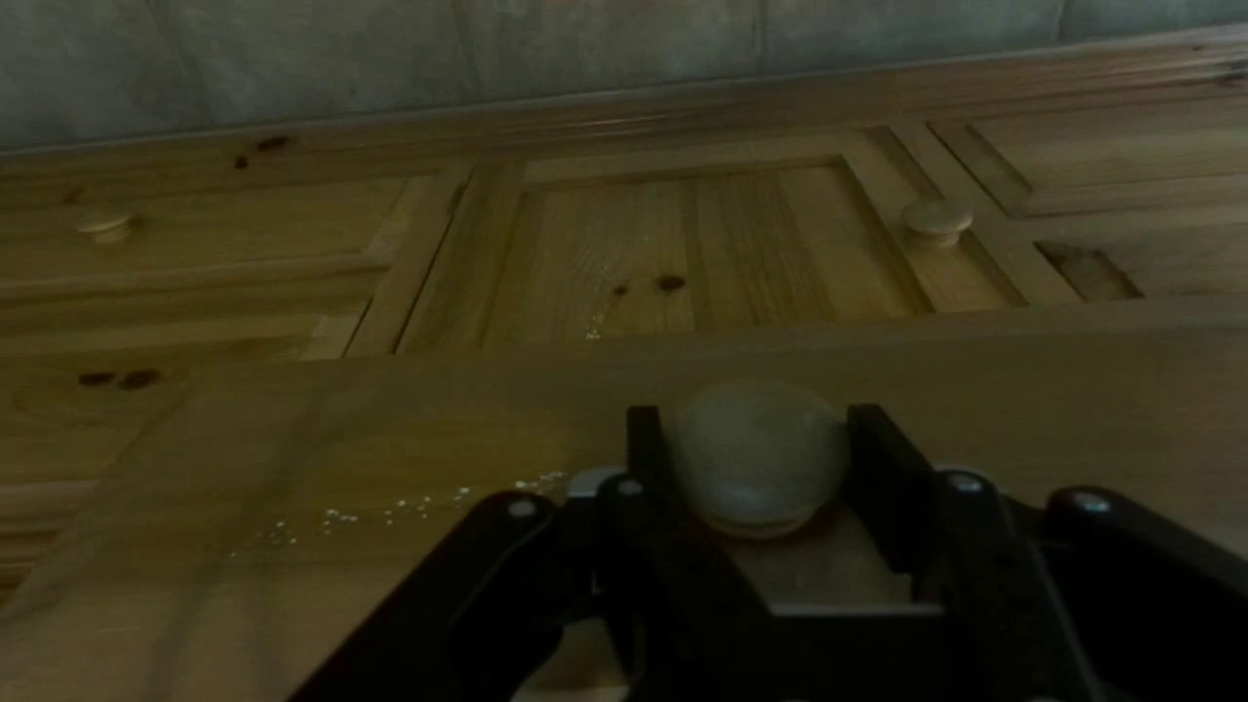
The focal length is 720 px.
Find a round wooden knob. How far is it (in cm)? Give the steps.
Location: (765, 454)
Edges: (747, 379), (772, 538)
Size in pixels = sqrt((772 - 747)**2 + (538 - 379)**2) = 161 px
Physical size ~ 3.9 cm
Depth = focal length * physical size / size in pixels = 720 * 3.9 / 161 = 17.4 cm
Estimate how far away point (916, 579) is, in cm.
13.4
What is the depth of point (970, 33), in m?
0.74
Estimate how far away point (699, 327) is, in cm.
43.5
